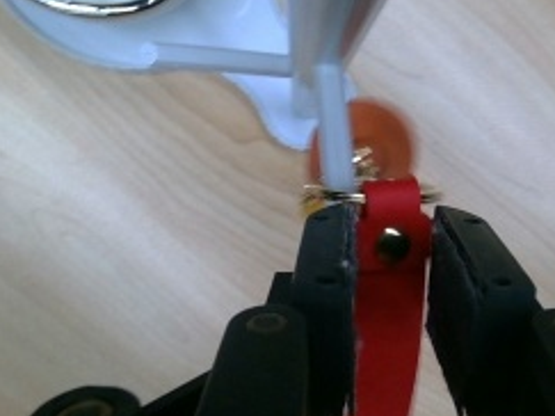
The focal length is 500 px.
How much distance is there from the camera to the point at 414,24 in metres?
0.309

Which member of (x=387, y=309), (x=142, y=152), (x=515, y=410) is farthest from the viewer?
(x=142, y=152)

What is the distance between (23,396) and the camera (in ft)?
1.128

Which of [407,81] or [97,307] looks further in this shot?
[97,307]

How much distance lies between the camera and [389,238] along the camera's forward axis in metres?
0.102

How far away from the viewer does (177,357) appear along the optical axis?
0.336 meters

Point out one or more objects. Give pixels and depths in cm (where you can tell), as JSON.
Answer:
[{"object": "thin peg", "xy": [332, 117]}, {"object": "red strap", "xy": [382, 346], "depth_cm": 11.0}, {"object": "orange ball", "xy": [382, 131]}]

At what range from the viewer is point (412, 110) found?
12.36 inches

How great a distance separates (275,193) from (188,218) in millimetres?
57

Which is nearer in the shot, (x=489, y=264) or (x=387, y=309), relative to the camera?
(x=489, y=264)

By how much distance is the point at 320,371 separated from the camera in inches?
3.17

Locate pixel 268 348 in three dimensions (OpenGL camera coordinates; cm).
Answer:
(-0.1, -1.9, -6.8)

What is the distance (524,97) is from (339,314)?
0.291m

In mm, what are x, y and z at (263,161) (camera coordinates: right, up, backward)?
(-7, 29, -321)

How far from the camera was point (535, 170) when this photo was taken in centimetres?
31.3

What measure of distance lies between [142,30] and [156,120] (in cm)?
5.1

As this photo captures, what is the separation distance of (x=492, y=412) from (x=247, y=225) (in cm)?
25.5

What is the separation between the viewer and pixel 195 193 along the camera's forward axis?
0.326 meters
